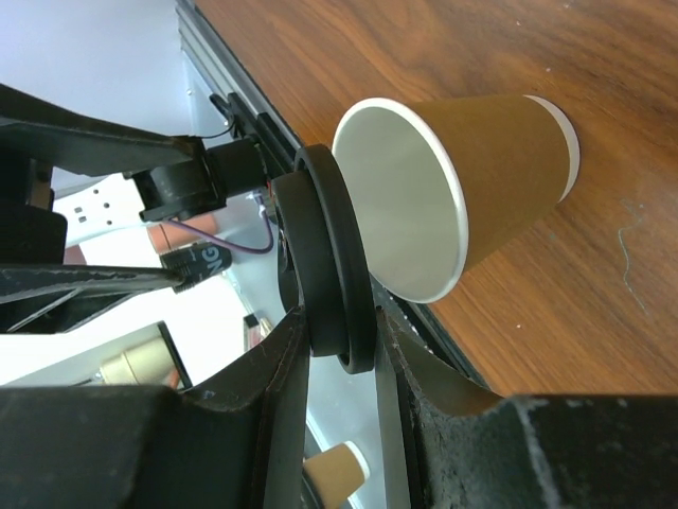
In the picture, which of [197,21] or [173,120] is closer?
[197,21]

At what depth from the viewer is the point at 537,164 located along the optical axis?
0.562 ft

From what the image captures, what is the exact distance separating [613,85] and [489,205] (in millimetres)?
81

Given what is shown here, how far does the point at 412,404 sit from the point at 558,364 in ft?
0.720

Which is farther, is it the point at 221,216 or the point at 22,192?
the point at 221,216

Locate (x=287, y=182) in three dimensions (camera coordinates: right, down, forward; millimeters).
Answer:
(-20, -27, 142)

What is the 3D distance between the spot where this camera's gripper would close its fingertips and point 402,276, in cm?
5.7

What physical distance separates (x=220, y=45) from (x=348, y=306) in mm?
516

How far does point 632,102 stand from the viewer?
16.8 centimetres

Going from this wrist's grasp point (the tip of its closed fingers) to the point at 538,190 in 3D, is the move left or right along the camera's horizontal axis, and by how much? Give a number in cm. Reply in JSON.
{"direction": "right", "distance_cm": 8.2}

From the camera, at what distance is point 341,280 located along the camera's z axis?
126 mm

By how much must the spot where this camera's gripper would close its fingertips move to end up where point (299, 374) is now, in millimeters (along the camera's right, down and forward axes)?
(-10, 10, -49)

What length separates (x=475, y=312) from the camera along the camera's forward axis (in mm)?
300

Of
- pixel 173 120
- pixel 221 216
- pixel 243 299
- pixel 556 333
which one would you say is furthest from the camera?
pixel 243 299

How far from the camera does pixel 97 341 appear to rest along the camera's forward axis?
7.658 ft

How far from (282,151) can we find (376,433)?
0.375 m

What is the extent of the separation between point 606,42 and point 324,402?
2.107 ft

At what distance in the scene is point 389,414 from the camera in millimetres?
94

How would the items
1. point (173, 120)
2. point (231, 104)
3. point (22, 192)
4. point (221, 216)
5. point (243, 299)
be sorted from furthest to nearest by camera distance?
point (243, 299)
point (221, 216)
point (173, 120)
point (231, 104)
point (22, 192)

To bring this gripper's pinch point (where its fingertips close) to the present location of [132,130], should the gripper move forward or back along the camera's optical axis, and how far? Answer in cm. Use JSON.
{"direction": "forward", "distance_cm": 2.6}

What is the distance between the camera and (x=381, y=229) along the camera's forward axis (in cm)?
20.8

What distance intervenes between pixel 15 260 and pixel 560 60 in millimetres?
263

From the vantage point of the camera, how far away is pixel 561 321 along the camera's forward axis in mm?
238

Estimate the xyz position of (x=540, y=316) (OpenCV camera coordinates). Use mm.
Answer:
(117, 33, 250)

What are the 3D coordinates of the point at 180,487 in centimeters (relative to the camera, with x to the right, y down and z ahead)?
(-1.6, 2.1, 3.9)

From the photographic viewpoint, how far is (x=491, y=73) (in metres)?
0.218

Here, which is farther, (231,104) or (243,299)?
(243,299)
